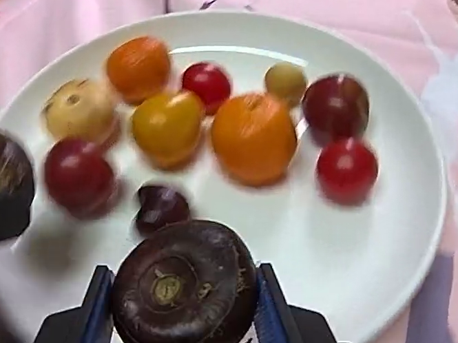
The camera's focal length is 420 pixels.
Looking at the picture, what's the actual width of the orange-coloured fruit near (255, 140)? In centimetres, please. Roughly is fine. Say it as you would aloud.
four centimetres

